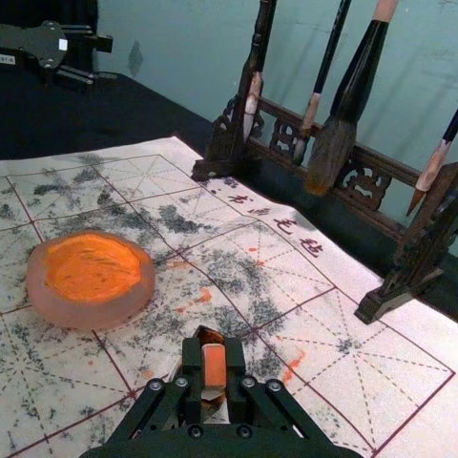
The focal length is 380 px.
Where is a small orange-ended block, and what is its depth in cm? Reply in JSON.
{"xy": [214, 352], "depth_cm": 15.2}
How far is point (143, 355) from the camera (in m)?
0.241
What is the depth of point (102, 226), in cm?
35.6
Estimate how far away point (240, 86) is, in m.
0.419
